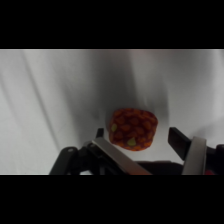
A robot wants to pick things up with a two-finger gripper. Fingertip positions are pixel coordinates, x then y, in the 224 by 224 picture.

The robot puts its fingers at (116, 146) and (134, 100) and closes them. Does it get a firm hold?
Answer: Yes

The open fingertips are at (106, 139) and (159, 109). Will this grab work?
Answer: Yes

